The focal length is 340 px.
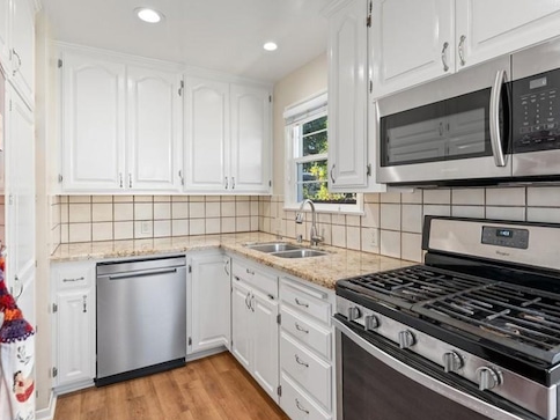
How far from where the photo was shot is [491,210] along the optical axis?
1.50 metres

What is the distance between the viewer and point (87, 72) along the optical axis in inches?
99.3

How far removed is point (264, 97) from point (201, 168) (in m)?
0.93

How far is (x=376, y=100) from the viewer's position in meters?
1.63

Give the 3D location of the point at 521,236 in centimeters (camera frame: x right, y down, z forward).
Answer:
(94, 10, 133)

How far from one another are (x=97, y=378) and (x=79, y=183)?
1.37 metres

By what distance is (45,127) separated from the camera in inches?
78.5

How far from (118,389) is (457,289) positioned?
88.4 inches

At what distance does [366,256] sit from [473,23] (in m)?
1.33

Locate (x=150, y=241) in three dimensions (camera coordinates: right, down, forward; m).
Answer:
(-1.09, 0.26, 2.91)

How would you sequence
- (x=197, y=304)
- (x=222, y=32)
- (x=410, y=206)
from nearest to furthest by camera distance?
(x=410, y=206), (x=222, y=32), (x=197, y=304)

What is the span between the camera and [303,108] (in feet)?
9.33

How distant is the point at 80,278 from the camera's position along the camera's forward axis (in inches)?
90.0

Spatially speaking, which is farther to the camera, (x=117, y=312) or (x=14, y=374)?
(x=117, y=312)

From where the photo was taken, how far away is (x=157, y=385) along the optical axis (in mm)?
2389

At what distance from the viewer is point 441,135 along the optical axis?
133 centimetres

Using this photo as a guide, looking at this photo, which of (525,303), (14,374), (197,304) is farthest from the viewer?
(197,304)

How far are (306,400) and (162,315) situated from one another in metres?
1.27

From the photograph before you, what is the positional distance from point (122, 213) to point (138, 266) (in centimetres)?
71

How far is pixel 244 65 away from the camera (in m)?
2.85

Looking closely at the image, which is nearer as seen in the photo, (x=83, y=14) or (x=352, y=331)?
(x=352, y=331)

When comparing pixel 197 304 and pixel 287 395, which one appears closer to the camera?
pixel 287 395

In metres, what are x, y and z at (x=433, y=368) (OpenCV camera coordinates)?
(0.45, 0.47, 1.02)
